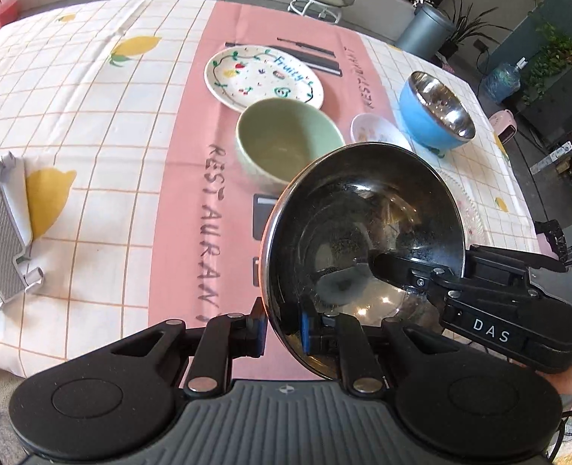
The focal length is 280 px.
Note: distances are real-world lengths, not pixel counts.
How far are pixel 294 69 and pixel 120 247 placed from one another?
30.0 centimetres

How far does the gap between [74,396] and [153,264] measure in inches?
6.67

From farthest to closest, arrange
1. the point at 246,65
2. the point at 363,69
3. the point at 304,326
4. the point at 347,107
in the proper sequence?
the point at 363,69 > the point at 347,107 > the point at 246,65 > the point at 304,326

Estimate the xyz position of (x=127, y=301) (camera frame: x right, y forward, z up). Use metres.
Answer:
(-0.121, 0.186, -0.052)

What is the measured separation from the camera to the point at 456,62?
1.732 m

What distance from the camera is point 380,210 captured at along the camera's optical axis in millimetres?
177

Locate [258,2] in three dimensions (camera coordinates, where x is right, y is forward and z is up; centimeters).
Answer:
(-15.0, 113.9, 124.4)

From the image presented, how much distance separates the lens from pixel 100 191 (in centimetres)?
20.6

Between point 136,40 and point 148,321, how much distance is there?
361 millimetres

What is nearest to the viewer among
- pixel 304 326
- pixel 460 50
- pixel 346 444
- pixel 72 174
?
pixel 346 444

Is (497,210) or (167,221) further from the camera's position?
(497,210)

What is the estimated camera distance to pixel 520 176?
1431 millimetres

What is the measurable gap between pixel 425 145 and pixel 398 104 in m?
0.091

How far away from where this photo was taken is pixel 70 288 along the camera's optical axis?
17.2cm

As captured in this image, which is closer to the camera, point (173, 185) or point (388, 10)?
point (173, 185)

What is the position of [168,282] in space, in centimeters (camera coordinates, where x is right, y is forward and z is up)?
(-9.0, 20.2, -3.9)

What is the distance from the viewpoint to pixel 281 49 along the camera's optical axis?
0.349m

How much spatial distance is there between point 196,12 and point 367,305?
48.3 cm

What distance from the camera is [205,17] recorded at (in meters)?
0.339

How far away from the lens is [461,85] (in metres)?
0.566

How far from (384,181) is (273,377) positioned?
0.544 ft

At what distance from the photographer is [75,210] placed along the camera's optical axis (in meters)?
0.193

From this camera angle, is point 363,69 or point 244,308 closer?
point 244,308
